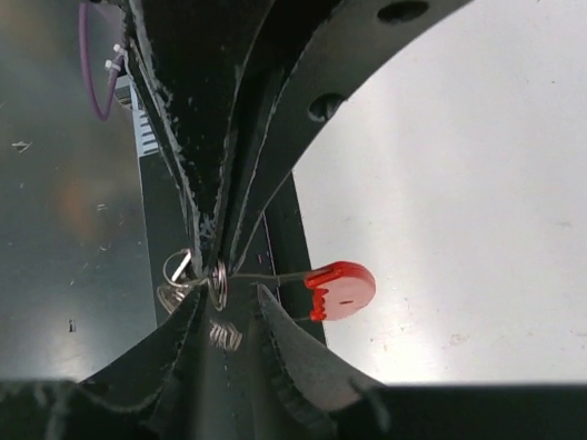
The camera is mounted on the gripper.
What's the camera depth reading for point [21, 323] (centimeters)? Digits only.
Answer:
49.6
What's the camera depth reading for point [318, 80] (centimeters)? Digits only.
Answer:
10.3
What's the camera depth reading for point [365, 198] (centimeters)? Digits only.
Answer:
48.5
